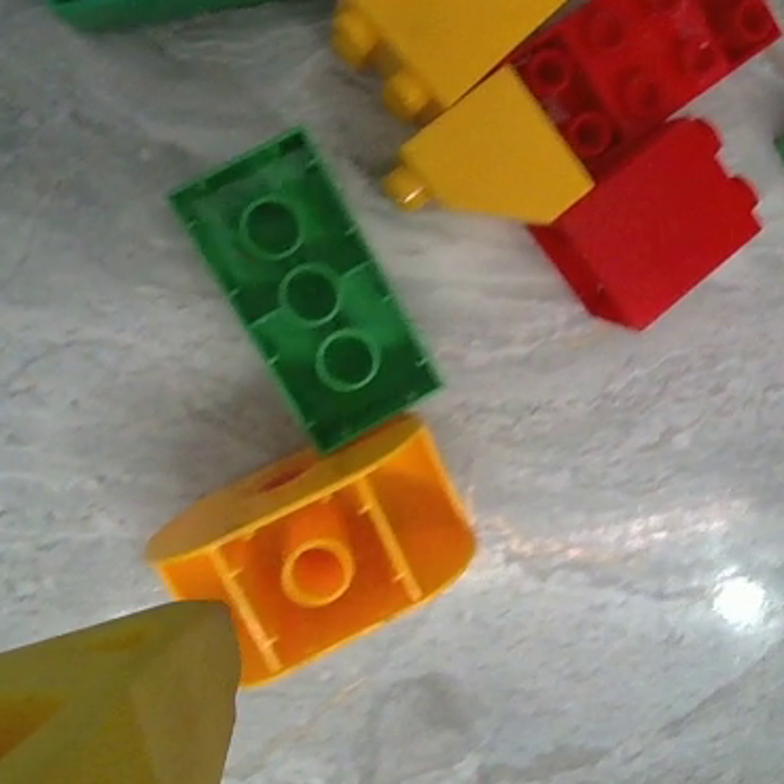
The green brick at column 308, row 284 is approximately 31 millimeters in width.
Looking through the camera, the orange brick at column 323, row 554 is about 168 millimeters away.
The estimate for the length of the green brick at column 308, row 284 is 63 millimeters.
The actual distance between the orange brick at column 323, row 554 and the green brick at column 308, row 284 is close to 56 millimeters.
